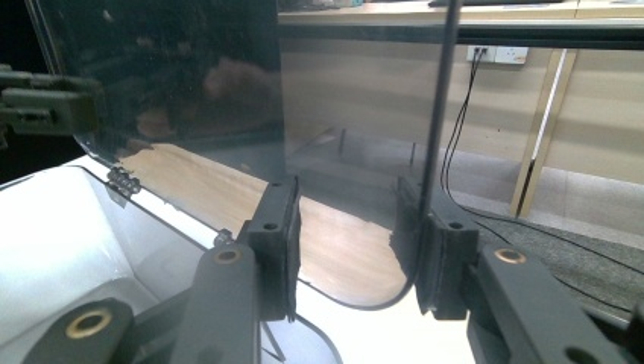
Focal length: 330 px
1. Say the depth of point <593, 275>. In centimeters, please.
About 104.9 cm.
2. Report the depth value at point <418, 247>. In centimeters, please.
About 8.3 cm.
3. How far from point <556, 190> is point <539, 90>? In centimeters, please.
About 50.6 cm.
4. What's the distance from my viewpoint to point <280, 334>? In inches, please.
About 4.1 in.
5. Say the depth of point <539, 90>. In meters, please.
About 1.028 m.
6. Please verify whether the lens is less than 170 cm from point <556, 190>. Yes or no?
Yes.
